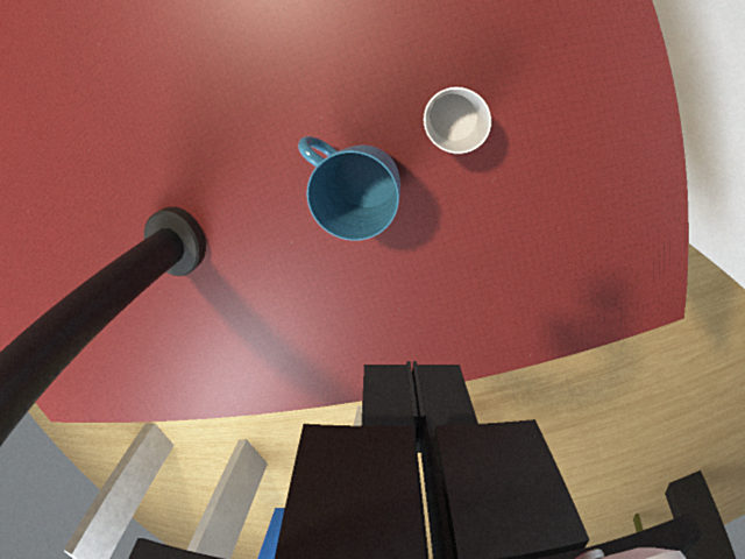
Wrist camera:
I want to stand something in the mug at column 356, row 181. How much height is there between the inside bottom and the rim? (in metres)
0.075

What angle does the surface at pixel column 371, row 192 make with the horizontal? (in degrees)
0

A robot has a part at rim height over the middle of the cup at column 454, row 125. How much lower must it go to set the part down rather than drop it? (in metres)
0.049

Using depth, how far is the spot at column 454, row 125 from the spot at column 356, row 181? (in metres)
0.112

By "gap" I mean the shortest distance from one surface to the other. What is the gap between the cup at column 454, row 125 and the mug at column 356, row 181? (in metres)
0.040

